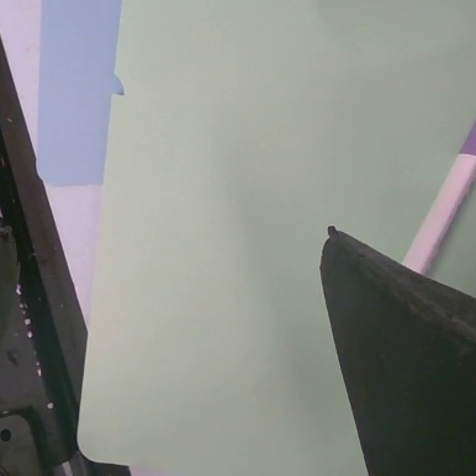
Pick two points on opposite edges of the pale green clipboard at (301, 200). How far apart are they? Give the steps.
Real size: about 17.6 cm
Opposite edges: (105, 180), (424, 213)
Size in pixels = sqrt((424 - 105)^2 + (213 - 180)^2) = 321 px
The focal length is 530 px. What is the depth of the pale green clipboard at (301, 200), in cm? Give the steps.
Distance from the camera = focal length * real size / size in pixels = 530 * 17.6 / 321 = 29.1 cm
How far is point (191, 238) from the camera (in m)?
0.298
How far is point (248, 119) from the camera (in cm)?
30.2
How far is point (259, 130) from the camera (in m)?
0.301
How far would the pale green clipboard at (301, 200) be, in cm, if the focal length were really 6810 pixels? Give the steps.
Distance from the camera = focal length * real size / size in pixels = 6810 * 17.6 / 321 = 373.4 cm
